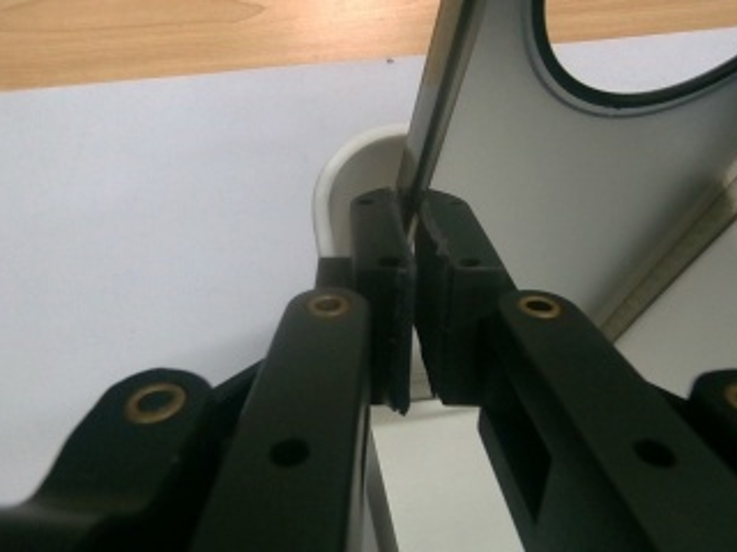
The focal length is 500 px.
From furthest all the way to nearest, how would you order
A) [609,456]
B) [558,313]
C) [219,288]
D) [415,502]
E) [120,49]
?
[120,49] > [219,288] > [415,502] > [558,313] > [609,456]

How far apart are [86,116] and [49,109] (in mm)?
15

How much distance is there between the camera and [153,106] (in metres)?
0.22

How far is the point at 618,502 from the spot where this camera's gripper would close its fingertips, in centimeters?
6.8

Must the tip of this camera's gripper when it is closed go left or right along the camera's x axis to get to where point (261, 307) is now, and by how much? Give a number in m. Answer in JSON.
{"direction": "left", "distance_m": 0.046}

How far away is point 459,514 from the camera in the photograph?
0.17m

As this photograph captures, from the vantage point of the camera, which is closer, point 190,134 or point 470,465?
point 470,465

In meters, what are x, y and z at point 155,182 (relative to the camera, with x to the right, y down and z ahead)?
(-0.087, -0.038, 0.204)

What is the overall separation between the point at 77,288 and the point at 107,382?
0.04 metres

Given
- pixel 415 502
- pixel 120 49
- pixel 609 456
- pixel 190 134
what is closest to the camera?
pixel 609 456

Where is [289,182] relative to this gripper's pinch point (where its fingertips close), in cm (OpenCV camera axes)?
(-3.9, -3.5, 10.3)

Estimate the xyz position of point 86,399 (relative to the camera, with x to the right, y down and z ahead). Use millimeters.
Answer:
(-97, 42, 172)

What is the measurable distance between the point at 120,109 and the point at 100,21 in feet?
0.25

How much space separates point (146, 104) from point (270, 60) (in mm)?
72

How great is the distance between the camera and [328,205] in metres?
0.10

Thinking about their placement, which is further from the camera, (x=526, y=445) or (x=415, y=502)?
(x=415, y=502)

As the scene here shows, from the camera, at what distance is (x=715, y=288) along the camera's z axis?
11.7 centimetres

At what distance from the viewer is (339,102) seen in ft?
0.75

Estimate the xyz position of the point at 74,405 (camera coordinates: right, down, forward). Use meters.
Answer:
(-0.100, 0.045, 0.170)

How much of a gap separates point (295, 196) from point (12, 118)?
12.2 centimetres

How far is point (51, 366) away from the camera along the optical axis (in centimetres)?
17.4

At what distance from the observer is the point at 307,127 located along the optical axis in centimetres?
22.2

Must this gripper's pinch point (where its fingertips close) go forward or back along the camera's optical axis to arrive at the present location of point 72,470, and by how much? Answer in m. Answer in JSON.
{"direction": "back", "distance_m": 0.055}

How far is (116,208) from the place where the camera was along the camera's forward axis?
198mm

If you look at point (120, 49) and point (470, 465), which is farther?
point (120, 49)

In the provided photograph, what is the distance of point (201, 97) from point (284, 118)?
0.123 feet

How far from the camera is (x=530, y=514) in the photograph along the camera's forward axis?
0.07 meters
